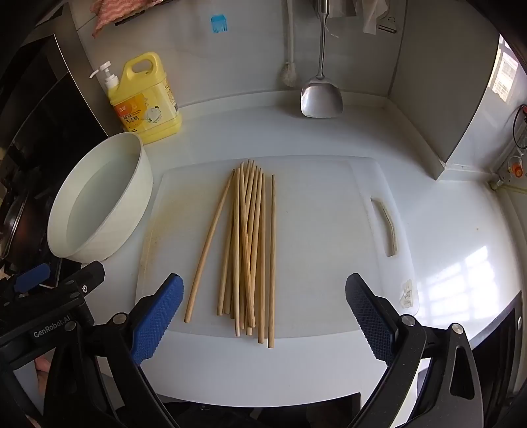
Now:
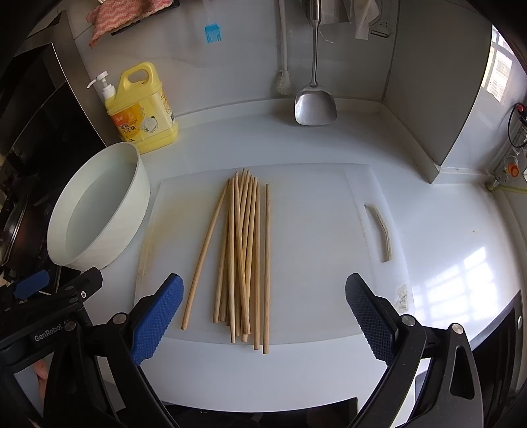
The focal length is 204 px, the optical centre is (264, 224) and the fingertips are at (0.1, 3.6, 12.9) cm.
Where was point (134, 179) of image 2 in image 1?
[137, 170]
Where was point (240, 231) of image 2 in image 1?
[246, 222]
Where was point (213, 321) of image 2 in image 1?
[217, 314]
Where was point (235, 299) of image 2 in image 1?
[240, 292]
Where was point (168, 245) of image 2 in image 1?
[171, 236]
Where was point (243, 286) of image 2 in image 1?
[248, 278]
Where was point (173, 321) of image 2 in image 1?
[175, 318]
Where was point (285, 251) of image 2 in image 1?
[291, 243]
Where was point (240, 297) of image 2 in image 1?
[245, 289]
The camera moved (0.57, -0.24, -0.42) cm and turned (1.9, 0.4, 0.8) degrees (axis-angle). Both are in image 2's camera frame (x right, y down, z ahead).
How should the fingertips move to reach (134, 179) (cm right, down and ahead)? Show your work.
Match in image 1: (137, 170)
Lens distortion: too large to triangulate
Estimated depth ≈ 26.6 cm
Right of the camera ≈ -20.4 cm
Down from the camera ≈ -7.1 cm
From the fingertips = (right, down, depth) − fingertips = (-20.4, -7.1, 26.6) − (0.1, 3.6, 12.9) = (-20.5, -10.7, 13.7) cm
Between the fingers? no
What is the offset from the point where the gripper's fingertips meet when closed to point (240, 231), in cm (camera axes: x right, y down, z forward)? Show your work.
Match in image 1: (246, 222)
Lens distortion: small
Without the rotation = (246, 222) rotated by (-1.9, -0.4, -0.8) degrees = (245, 229)
Shift in x = 245 − 240 = 5 px, too small to triangulate
Estimated depth ≈ 26.6 cm
Right of the camera = (x − centre x) × depth ÷ focal length = (240 − 264) × 26.6 ÷ 204 = -3.1 cm
Down from the camera = (y − centre y) × depth ÷ focal length = (231 − 224) × 26.6 ÷ 204 = 0.9 cm
From the fingertips = (right, down, depth) − fingertips = (-3.1, 0.9, 26.6) − (0.1, 3.6, 12.9) = (-3.2, -2.7, 13.7) cm
Between the fingers? no
